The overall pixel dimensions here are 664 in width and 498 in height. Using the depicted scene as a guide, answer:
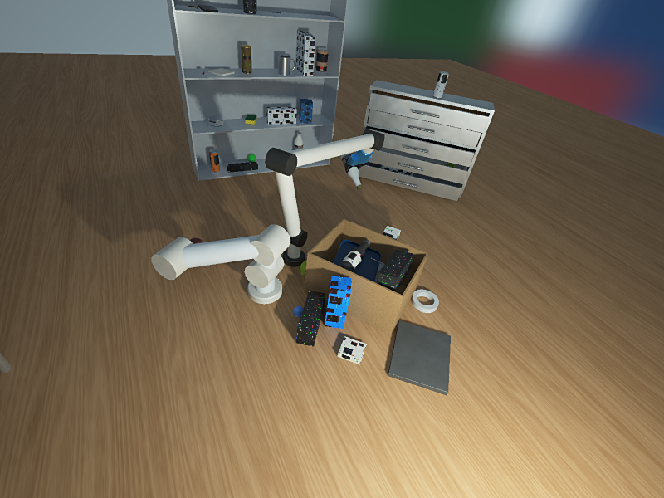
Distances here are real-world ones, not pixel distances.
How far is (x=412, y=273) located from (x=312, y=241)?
53.0cm

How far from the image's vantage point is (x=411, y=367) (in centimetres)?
124.7

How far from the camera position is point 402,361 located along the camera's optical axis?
1.262m

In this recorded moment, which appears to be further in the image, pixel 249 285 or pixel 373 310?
pixel 249 285

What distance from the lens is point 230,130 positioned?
2.025 metres

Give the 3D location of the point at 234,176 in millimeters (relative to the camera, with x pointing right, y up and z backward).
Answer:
(-613, 457, -2208)

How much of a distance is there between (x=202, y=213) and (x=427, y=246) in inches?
47.40

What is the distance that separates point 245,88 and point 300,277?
49.81 inches

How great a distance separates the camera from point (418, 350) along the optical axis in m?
1.306

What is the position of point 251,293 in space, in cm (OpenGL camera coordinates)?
(-32.4, -17.9, -141.9)

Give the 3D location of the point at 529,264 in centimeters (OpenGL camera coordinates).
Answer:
(103.0, -8.0, -182.8)

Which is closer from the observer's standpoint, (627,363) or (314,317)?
(314,317)

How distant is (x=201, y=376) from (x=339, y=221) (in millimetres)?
1083

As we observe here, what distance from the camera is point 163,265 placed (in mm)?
1212

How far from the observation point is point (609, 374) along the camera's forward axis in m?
1.340

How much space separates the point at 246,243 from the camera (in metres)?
1.259

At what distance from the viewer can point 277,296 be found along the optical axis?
1437mm

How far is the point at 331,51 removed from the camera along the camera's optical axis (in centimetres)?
212.9

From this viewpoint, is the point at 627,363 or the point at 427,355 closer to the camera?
the point at 427,355

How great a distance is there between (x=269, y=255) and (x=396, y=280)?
46.6cm

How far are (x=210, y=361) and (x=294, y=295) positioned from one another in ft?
1.384
